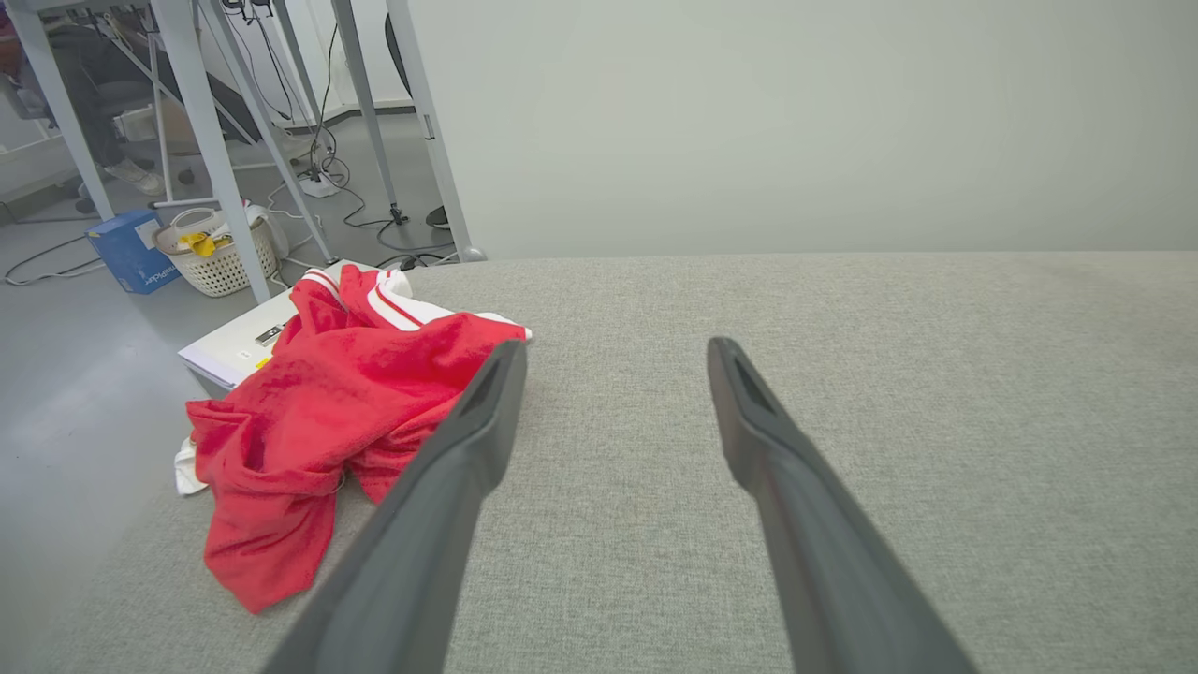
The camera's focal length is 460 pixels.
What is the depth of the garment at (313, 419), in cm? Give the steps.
Real size ≈ 17.1 cm
Edges: (204, 546), (416, 301)
Apparent size = √((416 - 204)² + (546 - 301)²) = 324 px
Depth = focal length × real size / apparent size = 460 × 17.1 / 324 = 24.3 cm
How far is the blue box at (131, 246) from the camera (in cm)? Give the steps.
Real size ≈ 19.4 cm
Edges: (117, 216), (153, 289)
Apparent size = √((153 - 117)² + (289 - 216)²) = 81 px
Depth = focal length × real size / apparent size = 460 × 19.4 / 81 = 110.2 cm
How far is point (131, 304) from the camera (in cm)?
110.6
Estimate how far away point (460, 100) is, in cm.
58.1
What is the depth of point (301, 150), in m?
1.886
